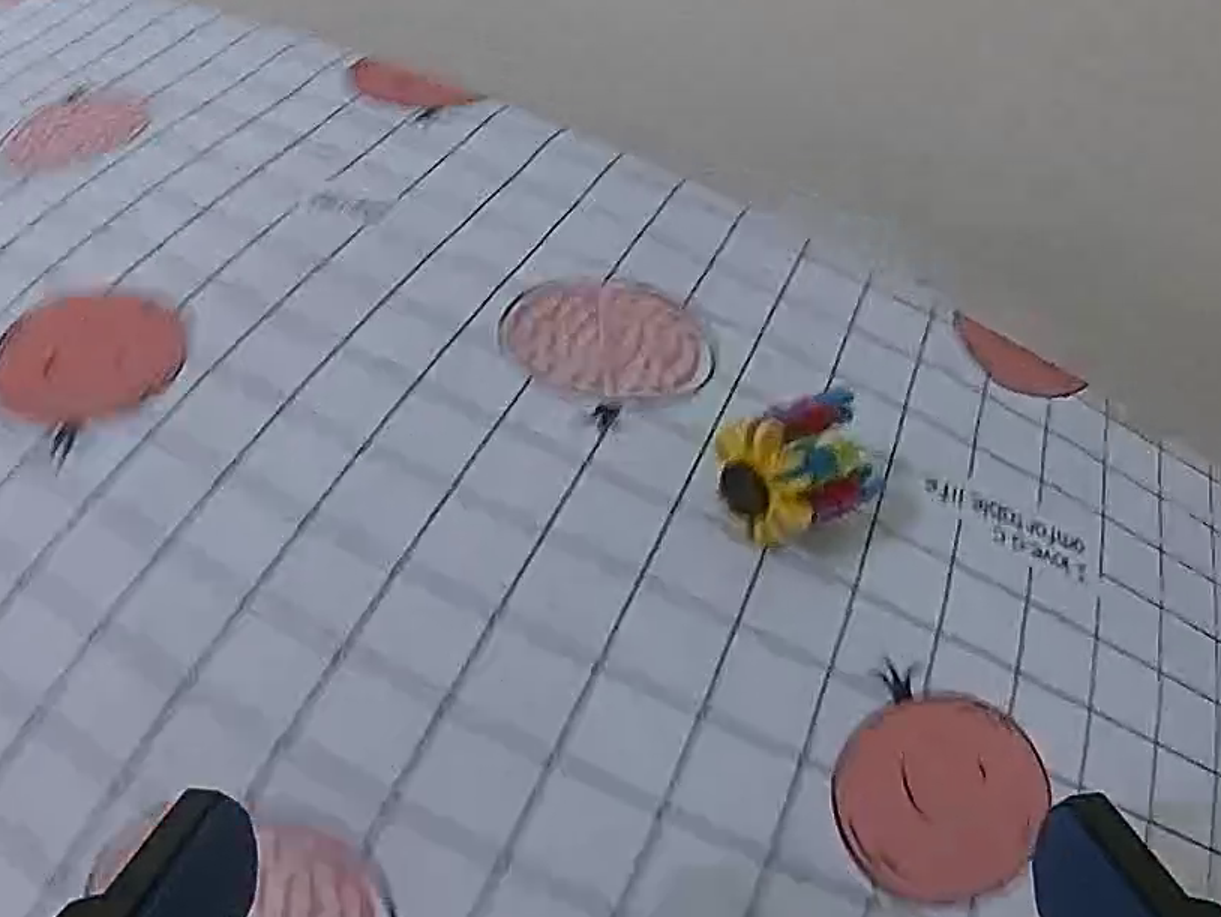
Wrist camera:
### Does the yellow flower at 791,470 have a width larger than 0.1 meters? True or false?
false

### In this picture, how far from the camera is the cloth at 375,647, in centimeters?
~22.2 centimeters

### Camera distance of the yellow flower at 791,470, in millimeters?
~244 millimeters

